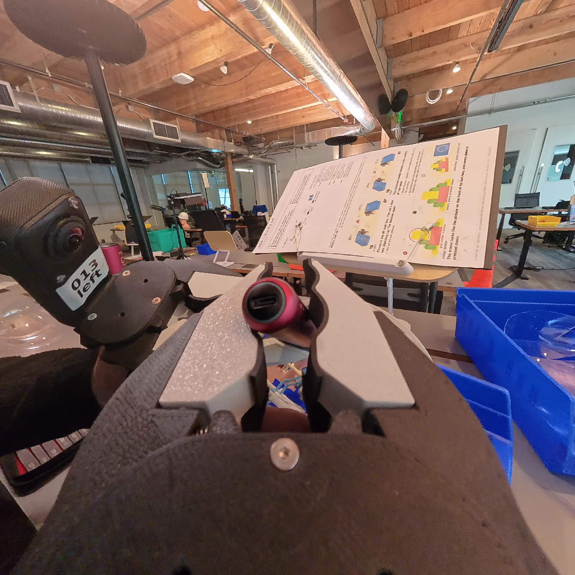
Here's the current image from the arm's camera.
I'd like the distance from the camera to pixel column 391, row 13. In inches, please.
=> 126.8 in
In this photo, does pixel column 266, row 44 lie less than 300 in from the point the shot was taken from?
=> yes
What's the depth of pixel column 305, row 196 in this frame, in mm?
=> 580 mm
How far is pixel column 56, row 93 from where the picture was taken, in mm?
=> 3922 mm
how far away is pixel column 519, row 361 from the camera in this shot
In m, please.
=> 0.284 m
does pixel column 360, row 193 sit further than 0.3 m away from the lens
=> yes
